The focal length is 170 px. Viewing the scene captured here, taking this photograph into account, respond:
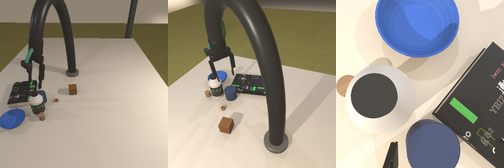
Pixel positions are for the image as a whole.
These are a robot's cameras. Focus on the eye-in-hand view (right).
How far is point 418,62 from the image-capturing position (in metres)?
0.248

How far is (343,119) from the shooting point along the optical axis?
0.741ft

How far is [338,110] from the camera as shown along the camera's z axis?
22.7 cm

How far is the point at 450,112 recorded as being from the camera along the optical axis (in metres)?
0.216

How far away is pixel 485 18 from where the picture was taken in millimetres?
269

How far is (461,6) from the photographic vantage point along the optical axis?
0.268 metres

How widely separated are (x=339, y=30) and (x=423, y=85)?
143mm

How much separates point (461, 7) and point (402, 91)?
200 mm

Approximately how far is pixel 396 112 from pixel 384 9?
163mm

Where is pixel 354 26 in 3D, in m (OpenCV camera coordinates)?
(-0.096, -0.084, 0.245)

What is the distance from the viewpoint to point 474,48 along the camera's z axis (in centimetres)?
26.0

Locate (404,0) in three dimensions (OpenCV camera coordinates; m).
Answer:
(-0.022, -0.122, 0.248)

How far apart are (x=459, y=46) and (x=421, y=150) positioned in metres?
0.163

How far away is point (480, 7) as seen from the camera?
271mm

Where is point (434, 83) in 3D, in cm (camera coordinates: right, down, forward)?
(2.2, -0.1, 24.6)

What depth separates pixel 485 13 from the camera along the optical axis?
27.1 cm

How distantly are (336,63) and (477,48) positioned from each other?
209 mm
